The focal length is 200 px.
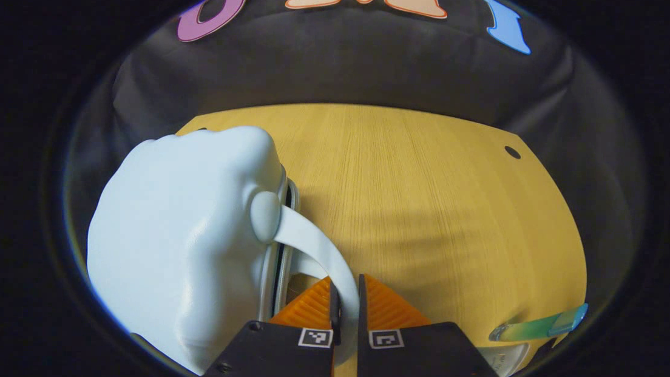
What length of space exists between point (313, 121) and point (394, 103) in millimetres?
216

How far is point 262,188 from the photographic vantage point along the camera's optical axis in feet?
0.402

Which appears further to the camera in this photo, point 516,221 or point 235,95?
point 235,95

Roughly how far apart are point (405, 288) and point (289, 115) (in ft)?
1.431

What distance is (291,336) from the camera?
5.9 cm

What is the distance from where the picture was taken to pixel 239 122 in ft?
1.348

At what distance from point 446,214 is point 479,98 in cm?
42.5

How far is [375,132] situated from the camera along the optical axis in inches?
14.07

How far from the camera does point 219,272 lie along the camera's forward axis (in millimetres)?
85

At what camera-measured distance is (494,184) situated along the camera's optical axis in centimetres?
26.1

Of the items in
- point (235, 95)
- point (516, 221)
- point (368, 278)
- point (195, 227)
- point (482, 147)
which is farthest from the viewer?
point (235, 95)

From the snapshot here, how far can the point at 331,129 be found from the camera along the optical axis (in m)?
0.366

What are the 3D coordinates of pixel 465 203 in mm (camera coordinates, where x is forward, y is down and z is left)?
(238, 23, -190)

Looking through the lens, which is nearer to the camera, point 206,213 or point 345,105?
point 206,213

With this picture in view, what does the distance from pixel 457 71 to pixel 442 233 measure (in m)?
0.433

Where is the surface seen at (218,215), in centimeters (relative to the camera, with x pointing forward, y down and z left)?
(9.3, 1.6, 6.5)

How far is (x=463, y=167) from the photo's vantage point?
0.290 m

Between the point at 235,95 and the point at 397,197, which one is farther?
the point at 235,95

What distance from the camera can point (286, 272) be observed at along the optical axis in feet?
0.433

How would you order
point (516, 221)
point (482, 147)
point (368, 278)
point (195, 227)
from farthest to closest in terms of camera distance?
point (482, 147)
point (516, 221)
point (368, 278)
point (195, 227)

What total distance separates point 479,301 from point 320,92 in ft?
1.805

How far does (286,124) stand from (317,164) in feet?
0.524

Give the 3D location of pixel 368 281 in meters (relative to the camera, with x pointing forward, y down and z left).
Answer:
(0.122, 0.075, -0.023)
